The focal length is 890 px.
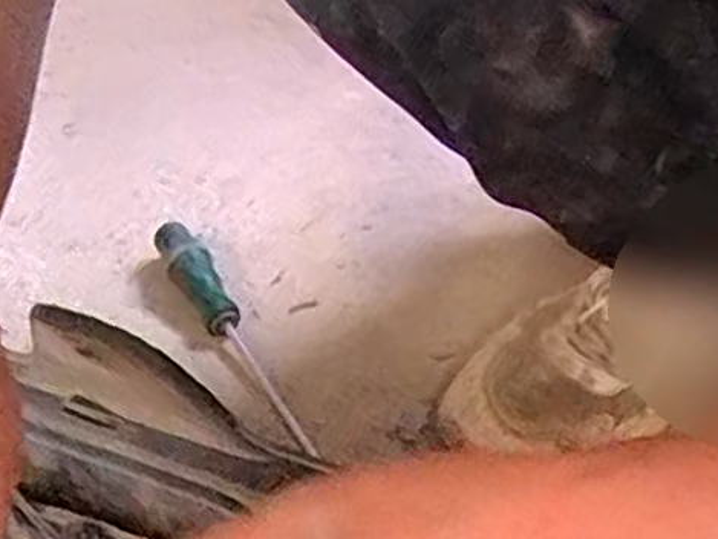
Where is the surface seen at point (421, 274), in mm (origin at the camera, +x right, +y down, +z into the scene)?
(44, 4, 628)

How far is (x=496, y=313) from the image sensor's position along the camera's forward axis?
0.594 meters

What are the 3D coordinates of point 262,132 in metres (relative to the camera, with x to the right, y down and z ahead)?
(-0.082, -0.117, 0.765)

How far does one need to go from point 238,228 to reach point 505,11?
1.387ft

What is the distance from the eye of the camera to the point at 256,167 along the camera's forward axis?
0.729 m

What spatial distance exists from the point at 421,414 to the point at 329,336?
8.7cm

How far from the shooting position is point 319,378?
0.567m

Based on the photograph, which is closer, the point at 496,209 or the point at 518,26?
the point at 518,26

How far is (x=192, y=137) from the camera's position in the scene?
2.505ft

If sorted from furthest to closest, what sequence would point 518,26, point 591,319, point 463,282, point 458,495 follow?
point 463,282
point 591,319
point 518,26
point 458,495

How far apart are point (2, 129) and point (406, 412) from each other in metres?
0.328

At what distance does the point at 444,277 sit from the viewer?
0.626m

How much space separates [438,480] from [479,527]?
0.019m

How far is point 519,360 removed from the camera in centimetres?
49.9

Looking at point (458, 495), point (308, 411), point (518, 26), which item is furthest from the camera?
point (308, 411)

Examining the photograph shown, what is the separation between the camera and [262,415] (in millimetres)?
554

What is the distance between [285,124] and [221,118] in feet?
0.194

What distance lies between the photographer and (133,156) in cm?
73.0

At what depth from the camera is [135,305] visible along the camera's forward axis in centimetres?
60.6

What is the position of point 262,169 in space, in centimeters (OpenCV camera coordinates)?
(-7.8, -8.1, 72.7)

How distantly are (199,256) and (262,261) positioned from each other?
0.176 ft

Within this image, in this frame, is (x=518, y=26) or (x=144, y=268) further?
(x=144, y=268)

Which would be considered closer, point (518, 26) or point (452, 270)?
point (518, 26)
